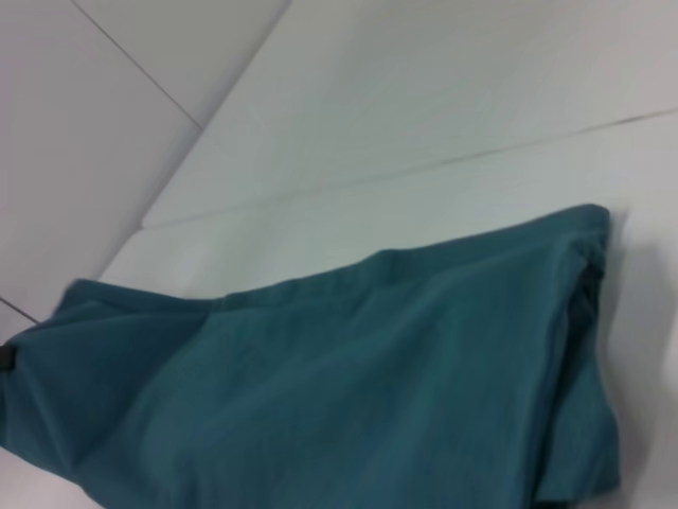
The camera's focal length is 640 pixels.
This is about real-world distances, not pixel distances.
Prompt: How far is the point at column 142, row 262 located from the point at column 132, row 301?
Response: I get 24.2 cm.

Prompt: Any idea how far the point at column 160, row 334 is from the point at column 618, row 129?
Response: About 38.6 cm, straight-line.

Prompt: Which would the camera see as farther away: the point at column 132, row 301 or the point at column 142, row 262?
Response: It would be the point at column 142, row 262.

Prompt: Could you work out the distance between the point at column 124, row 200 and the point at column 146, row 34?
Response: roughly 26.8 cm

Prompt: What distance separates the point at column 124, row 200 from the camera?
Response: It's roughly 94.2 cm from the lens.

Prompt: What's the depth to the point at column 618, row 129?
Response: Somewhere near 40.9 cm.

